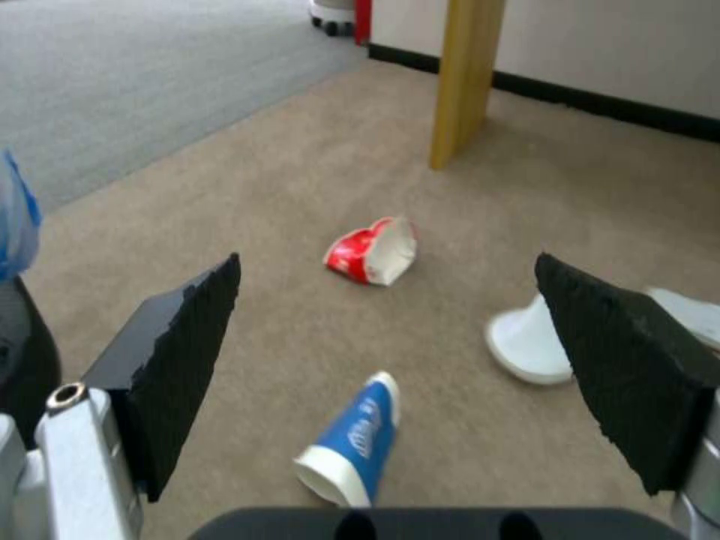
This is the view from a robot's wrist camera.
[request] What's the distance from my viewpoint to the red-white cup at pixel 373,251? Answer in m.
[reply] 0.644 m
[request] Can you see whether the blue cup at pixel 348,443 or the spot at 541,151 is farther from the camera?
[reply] the spot at 541,151
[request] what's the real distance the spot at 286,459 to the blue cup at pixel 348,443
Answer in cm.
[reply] 8.8 cm
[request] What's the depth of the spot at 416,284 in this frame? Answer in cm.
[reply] 65.3 cm
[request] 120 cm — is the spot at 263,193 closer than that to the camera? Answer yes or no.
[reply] yes
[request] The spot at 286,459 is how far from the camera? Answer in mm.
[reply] 432 mm
